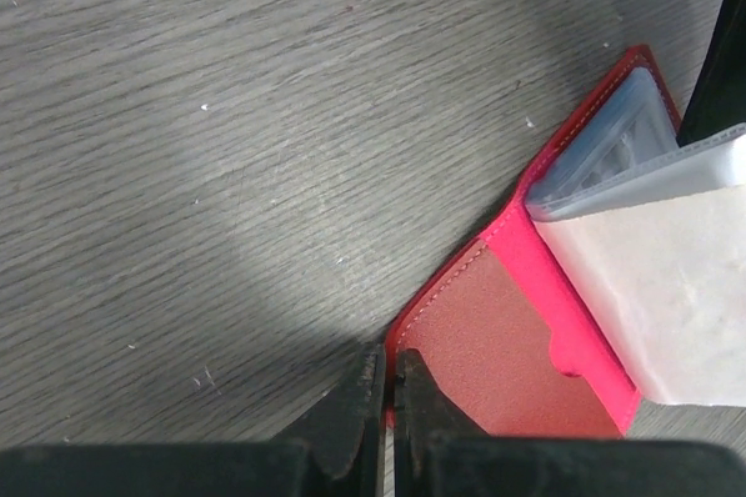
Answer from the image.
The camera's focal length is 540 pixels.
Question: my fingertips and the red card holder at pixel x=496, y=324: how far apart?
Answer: 4.0 centimeters

